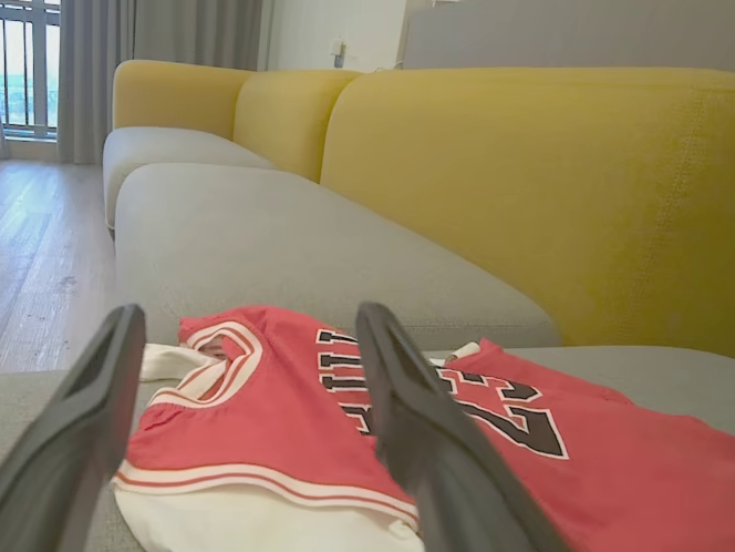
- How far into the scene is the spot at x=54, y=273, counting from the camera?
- about 57 inches
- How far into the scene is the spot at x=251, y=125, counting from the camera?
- about 91 inches
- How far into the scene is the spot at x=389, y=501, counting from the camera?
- about 10 inches
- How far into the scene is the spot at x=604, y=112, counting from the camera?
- about 33 inches
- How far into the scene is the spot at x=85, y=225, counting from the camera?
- about 77 inches
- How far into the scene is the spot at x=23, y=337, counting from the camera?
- about 43 inches
